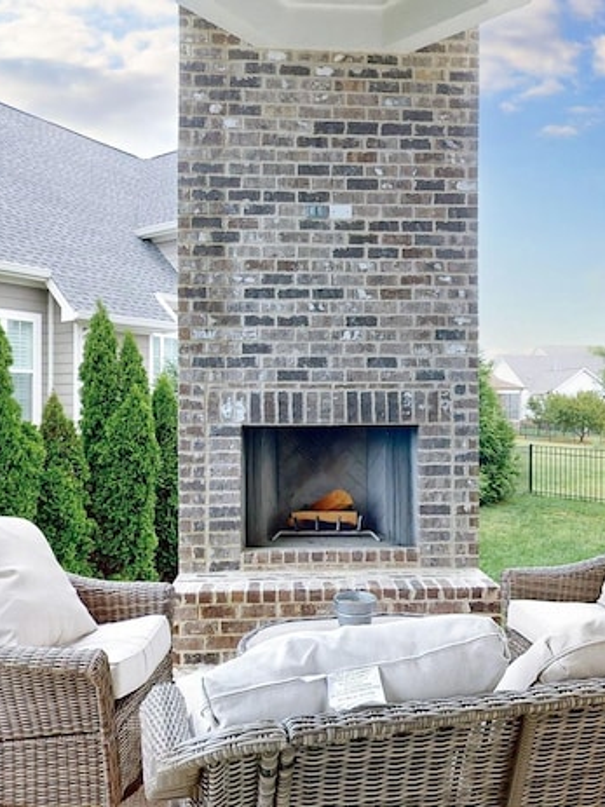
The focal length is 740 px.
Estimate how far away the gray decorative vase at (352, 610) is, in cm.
247.1
